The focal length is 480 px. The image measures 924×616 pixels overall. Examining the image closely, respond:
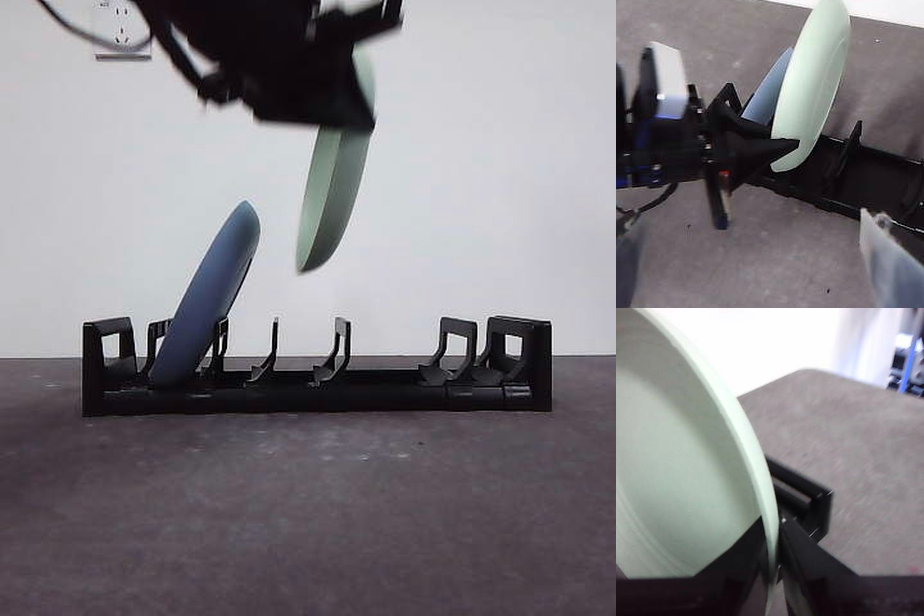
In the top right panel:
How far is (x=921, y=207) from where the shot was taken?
61.8 centimetres

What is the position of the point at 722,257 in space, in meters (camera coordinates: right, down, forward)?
(-0.064, 0.137, 0.649)

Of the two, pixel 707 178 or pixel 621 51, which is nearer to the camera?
pixel 707 178

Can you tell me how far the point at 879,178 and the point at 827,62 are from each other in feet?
0.838

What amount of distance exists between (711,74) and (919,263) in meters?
0.813

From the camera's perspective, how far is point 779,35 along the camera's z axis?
930 mm

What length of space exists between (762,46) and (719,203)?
20.89 inches

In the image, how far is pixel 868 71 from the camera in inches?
32.61

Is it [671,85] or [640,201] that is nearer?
[671,85]

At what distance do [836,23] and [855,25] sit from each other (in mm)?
458

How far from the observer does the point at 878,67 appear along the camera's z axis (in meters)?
0.831

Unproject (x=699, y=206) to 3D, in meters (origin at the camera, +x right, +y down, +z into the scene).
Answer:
(-0.102, 0.076, 0.707)

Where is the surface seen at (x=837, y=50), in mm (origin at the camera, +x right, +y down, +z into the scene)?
(70, -108, 501)

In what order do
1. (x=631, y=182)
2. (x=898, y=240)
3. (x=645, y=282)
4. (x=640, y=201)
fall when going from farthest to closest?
(x=640, y=201) → (x=645, y=282) → (x=631, y=182) → (x=898, y=240)

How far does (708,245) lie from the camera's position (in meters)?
0.664

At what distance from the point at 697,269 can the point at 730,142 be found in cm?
25.4

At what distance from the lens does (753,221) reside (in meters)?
0.677

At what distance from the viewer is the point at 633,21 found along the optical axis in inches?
40.96

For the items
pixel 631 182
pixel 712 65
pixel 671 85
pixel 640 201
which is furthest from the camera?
pixel 712 65

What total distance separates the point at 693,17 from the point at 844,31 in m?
0.589

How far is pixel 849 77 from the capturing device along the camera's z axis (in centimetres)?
82.8

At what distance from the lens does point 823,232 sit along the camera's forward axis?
0.651m
